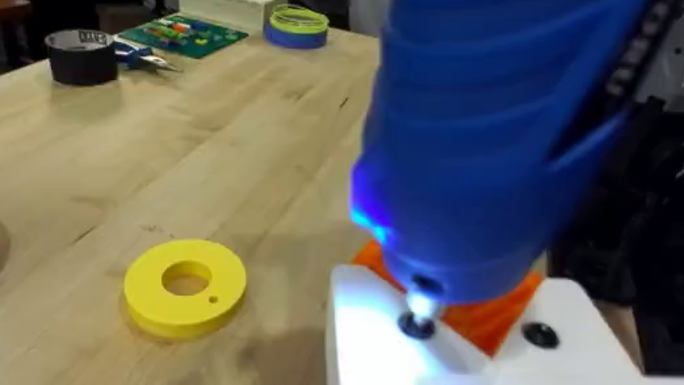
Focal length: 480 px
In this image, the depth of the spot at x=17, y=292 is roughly 13.2 in.
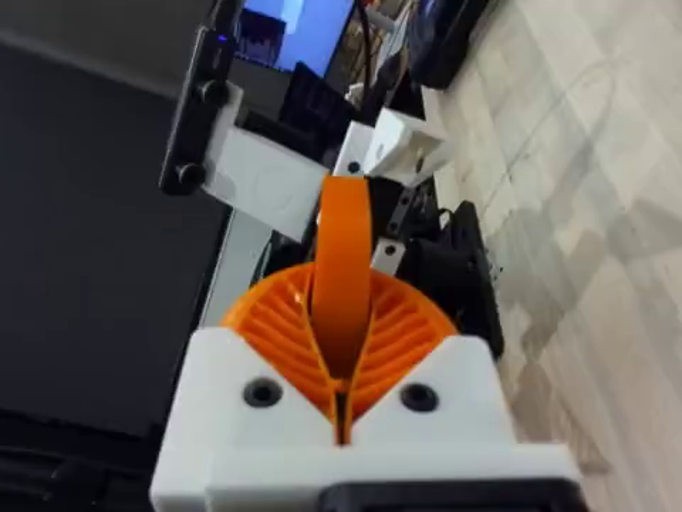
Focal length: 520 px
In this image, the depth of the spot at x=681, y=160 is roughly 13.2 in.
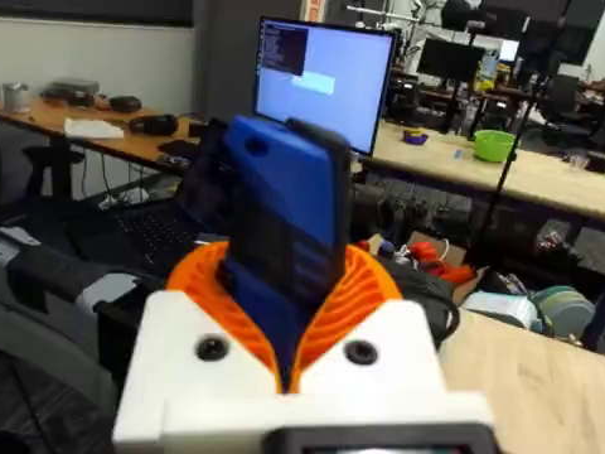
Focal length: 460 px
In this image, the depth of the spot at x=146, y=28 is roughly 106.6 in.
